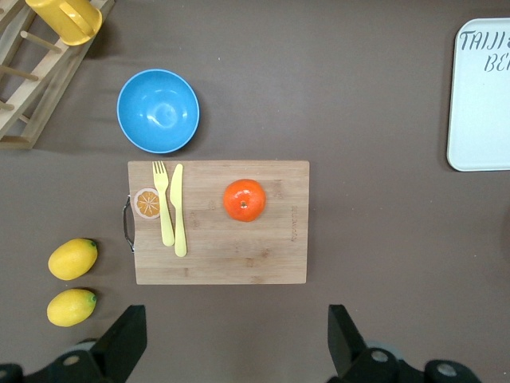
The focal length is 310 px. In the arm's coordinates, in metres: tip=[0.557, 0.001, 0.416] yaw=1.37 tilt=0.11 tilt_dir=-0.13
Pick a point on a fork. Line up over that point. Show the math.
Fork: at (160, 175)
Going straight down, the gripper lands at: (249, 191)
Offset right in the image ≈ -0.160 m
Offset up in the image ≈ 0.023 m
Image right, in the arm's axes = (cos(yaw), sin(yaw)) = (cos(1.37), sin(1.37)) = (0.199, 0.980)
Image up, in the arm's axes = (-sin(yaw), cos(yaw)) = (-0.980, 0.199)
Move = offset right · image right + offset up · image up = -0.160 · (0.199, 0.980) + 0.023 · (-0.980, 0.199) = (-0.054, -0.152) m
Target = tip + move = (0.557, 0.001) + (-0.054, -0.152) = (0.503, -0.151) m
Distance to move = √((-0.054)² + (-0.152)²) = 0.161 m
Already lined up (within 0.02 m)? 0.161 ≥ 0.02, so no
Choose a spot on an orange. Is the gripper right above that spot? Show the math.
Orange: at (245, 195)
Going straight down, the gripper lands at: (249, 191)
Offset right in the image ≈ -0.008 m
Offset up in the image ≈ -0.006 m
Image right, in the arm's axes = (cos(yaw), sin(yaw)) = (cos(1.37), sin(1.37)) = (0.199, 0.980)
Image up, in the arm's axes = (-sin(yaw), cos(yaw)) = (-0.980, 0.199)
Move = offset right · image right + offset up · image up = -0.008 · (0.199, 0.980) + (-0.006) · (-0.980, 0.199) = (0.004, -0.009) m
Target = tip + move = (0.557, 0.001) + (0.004, -0.009) = (0.561, -0.008) m
Distance to move = √(0.004² + (-0.009)²) = 0.010 m
Lined up (within 0.02 m)? 0.010 < 0.02, so yes
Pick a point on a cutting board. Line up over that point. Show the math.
Cutting board: at (263, 250)
Going straight down, the gripper lands at: (249, 191)
Offset right in the image ≈ 0.022 m
Offset up in the image ≈ -0.124 m
Image right, in the arm's axes = (cos(yaw), sin(yaw)) = (cos(1.37), sin(1.37)) = (0.199, 0.980)
Image up, in the arm's axes = (-sin(yaw), cos(yaw)) = (-0.980, 0.199)
Move = offset right · image right + offset up · image up = 0.022 · (0.199, 0.980) + (-0.124) · (-0.980, 0.199) = (0.126, -0.003) m
Target = tip + move = (0.557, 0.001) + (0.126, -0.003) = (0.683, -0.002) m
Distance to move = √(0.126² + (-0.003)²) = 0.126 m
Already lined up (within 0.02 m)? 0.126 ≥ 0.02, so no
